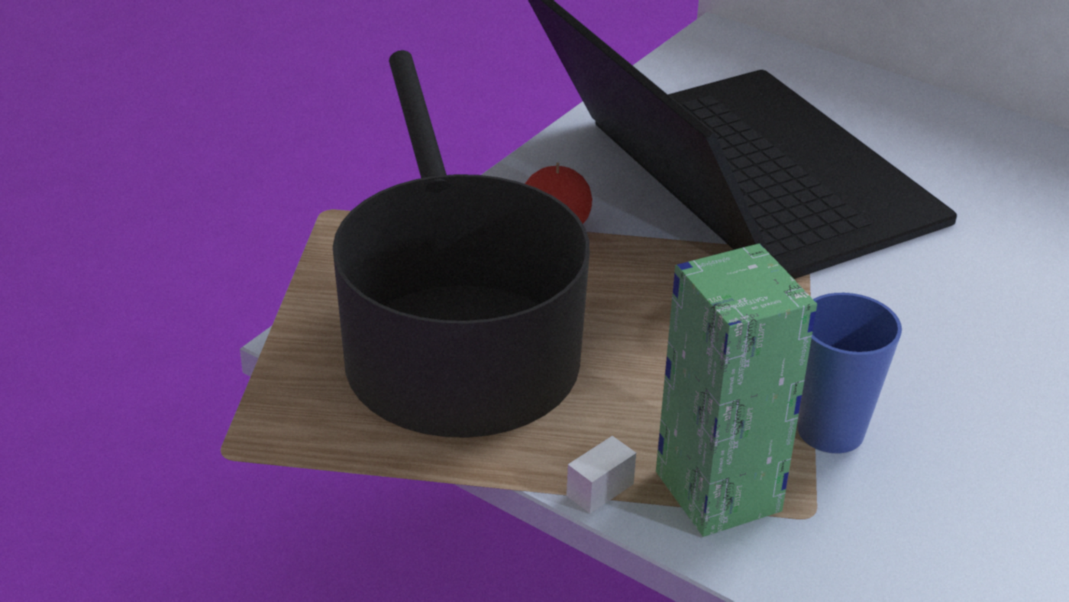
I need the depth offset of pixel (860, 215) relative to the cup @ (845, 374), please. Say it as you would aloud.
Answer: Thirty centimetres
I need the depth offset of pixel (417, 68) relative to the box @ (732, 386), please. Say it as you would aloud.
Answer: One hundred ninety-seven centimetres
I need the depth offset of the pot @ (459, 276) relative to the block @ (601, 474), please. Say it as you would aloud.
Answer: Twenty-two centimetres
